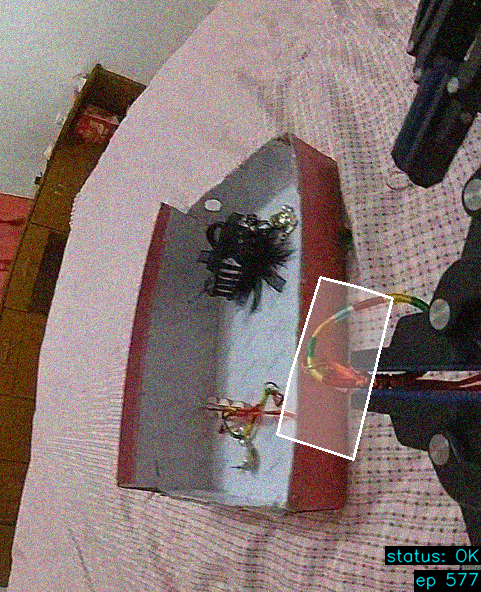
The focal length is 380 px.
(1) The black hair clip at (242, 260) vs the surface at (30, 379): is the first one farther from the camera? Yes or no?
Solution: No
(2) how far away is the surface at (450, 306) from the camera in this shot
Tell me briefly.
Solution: The surface at (450, 306) sits about 72 millimeters away.
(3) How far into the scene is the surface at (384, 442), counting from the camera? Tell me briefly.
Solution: 185 millimeters, roughly.
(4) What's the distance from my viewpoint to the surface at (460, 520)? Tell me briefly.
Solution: Roughly 131 millimeters from the viewpoint.
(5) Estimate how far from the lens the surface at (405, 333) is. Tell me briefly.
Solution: Approximately 90 millimeters.
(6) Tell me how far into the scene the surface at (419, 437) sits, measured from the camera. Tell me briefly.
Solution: Maybe 82 millimeters.
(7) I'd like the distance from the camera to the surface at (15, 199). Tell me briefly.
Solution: I'd estimate 2426 millimeters.
